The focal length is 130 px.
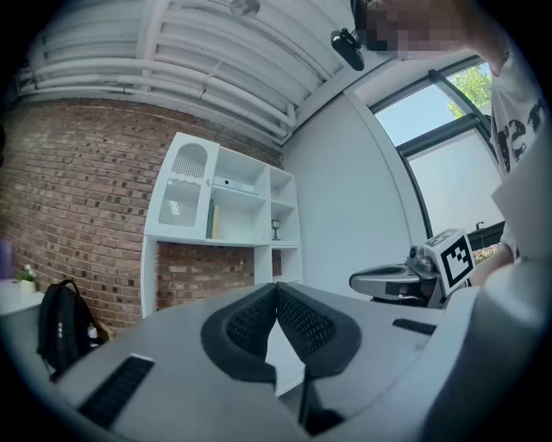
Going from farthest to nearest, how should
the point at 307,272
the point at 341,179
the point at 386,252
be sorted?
the point at 307,272 > the point at 341,179 > the point at 386,252

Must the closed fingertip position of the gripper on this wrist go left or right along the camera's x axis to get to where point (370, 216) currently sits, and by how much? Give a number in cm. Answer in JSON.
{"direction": "right", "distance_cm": 65.7}

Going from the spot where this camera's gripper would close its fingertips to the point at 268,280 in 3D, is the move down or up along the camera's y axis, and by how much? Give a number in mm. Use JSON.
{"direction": "down", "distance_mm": 383}

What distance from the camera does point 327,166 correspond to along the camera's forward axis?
1160 mm

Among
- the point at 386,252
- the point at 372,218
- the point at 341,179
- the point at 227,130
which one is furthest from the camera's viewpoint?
the point at 227,130

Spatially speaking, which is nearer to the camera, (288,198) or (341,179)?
(341,179)

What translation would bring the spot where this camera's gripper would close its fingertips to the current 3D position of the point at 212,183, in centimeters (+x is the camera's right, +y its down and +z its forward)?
(-40.6, -27.2, 64.1)

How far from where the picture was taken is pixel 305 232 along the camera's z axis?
1.240 meters

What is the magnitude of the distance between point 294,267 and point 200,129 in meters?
1.704

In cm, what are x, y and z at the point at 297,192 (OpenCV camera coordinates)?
(23.7, -28.3, 141.5)

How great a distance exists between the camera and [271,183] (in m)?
1.320

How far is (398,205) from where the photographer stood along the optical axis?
669mm

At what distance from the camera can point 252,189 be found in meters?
0.924

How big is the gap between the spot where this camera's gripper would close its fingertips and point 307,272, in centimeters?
116.3

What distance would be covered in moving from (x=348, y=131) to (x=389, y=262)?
1.155m

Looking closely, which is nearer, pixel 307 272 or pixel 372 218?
pixel 372 218

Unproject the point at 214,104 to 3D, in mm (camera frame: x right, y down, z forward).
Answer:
(-652, -1192, 1032)

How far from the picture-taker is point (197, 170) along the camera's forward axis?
70.0 cm

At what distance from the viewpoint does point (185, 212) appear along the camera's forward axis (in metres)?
0.615

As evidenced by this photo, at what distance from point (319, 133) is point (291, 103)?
664 millimetres

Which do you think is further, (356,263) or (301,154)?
(301,154)

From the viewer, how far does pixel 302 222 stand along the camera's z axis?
4.262ft

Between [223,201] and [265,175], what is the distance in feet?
1.319

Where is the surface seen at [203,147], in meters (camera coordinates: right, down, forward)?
(-0.494, -0.481, 0.748)

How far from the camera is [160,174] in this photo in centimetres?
55.9

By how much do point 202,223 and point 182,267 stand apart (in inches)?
17.40

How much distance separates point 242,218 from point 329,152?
41.04 inches
